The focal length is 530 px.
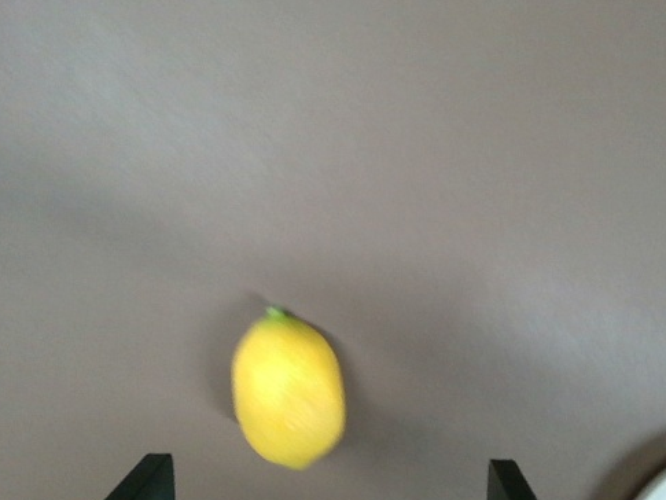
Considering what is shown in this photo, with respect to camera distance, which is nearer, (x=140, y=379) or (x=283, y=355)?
(x=283, y=355)

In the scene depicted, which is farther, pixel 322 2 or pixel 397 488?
pixel 397 488

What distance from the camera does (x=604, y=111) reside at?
13.46 inches

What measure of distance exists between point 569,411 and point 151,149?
0.32m

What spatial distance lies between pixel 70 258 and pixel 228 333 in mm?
104

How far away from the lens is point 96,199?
0.33 meters

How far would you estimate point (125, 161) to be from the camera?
1.076 ft

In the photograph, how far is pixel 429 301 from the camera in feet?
1.13

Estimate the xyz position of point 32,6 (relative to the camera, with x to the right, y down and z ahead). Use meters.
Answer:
(-0.170, -0.138, 0.319)

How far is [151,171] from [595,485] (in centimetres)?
36.8

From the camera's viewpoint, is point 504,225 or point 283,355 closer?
point 283,355

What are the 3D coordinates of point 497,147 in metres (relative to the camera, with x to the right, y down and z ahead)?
(0.106, -0.065, 0.340)

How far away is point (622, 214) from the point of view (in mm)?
347

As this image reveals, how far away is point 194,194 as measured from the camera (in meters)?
0.33

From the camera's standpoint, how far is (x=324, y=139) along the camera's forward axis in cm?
33.3

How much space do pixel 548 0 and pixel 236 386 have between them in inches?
11.92

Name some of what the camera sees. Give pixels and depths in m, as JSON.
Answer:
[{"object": "lemon", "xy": [287, 389], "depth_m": 0.283}]

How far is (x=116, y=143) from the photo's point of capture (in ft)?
1.07
